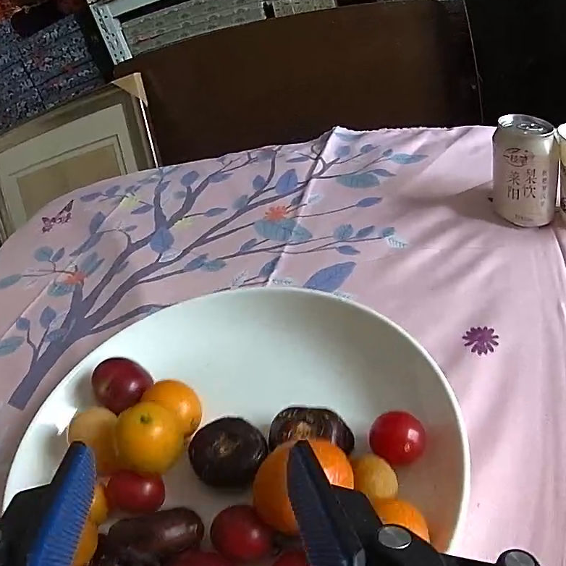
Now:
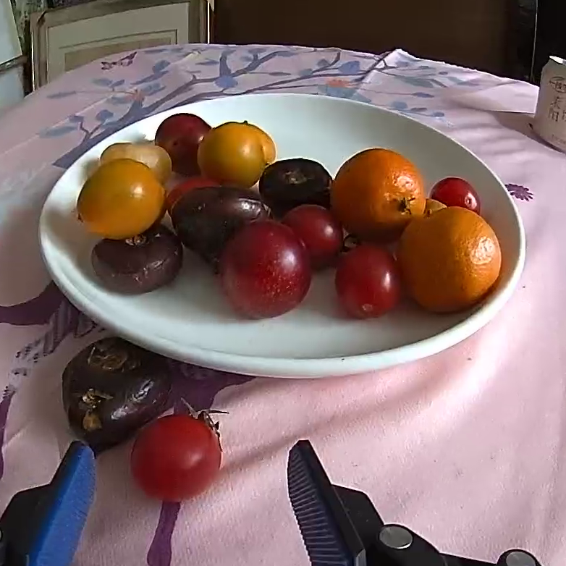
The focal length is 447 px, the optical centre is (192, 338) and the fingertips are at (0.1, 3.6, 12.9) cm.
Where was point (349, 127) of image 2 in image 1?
[283, 327]
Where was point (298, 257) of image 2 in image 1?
out of view
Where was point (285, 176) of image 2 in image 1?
[212, 449]
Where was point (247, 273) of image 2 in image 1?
out of view
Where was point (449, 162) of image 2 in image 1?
[394, 363]
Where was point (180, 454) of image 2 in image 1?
out of view
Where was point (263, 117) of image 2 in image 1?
[194, 335]
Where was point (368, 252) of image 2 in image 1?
[291, 562]
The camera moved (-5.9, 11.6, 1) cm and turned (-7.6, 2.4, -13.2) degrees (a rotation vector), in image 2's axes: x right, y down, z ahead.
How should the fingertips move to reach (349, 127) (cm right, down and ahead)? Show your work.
Match in image 1: (283, 327)
Lens distortion: too large to triangulate
Depth by eye ≈ 28.0 cm
Right of the camera ≈ 11.3 cm
Down from the camera ≈ -15.2 cm
From the fingertips = (right, down, depth) − fingertips = (11.3, -15.2, 28.0) − (0.1, 3.6, 12.9) = (11.2, -18.8, 15.1) cm
Would the fingertips close on that exact spot? no
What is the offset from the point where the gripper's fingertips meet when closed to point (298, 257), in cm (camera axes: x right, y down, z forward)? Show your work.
Match in image 1: out of view, so can't triangulate
Depth by eye ≈ 17.1 cm
Right of the camera ≈ 4.2 cm
Down from the camera ≈ -3.2 cm
From the fingertips = (right, down, depth) − fingertips = (4.2, -3.2, 17.1) − (0.1, 3.6, 12.9) = (4.1, -6.8, 4.2) cm
Would the fingertips close on that exact spot? no
